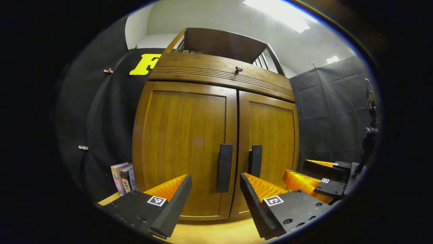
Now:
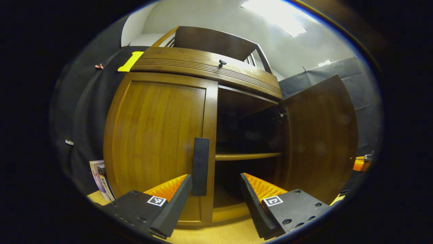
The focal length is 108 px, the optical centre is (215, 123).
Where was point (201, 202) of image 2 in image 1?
[222, 198]
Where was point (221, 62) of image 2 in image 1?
[237, 69]
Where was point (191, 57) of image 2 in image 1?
[208, 64]
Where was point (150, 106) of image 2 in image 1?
[175, 116]
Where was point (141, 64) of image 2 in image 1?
[159, 73]
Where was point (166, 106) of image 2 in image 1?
[191, 116]
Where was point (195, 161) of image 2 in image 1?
[220, 164]
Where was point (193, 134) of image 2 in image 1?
[217, 141]
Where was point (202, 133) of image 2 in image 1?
[225, 139]
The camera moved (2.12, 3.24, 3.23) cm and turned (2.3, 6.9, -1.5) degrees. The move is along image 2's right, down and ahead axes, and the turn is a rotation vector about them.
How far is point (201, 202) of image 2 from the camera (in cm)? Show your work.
Same point in image 1: (222, 198)
Lens distortion: too large to triangulate
Depth by eye: about 20.3 cm
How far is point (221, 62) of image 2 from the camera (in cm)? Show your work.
Same point in image 1: (237, 69)
Lens distortion: too large to triangulate
Depth by eye: about 29.5 cm
